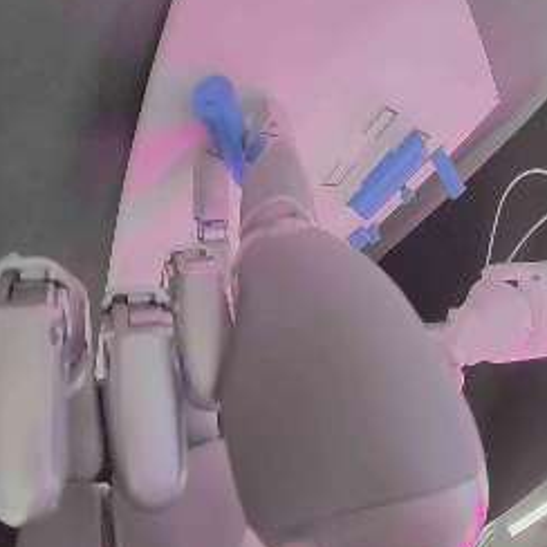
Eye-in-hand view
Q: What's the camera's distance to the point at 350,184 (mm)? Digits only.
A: 199
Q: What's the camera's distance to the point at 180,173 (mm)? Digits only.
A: 123
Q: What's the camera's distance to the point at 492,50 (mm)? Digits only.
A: 179
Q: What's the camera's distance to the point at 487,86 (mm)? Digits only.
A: 231
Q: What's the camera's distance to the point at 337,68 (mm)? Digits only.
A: 119
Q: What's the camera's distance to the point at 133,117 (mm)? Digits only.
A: 92
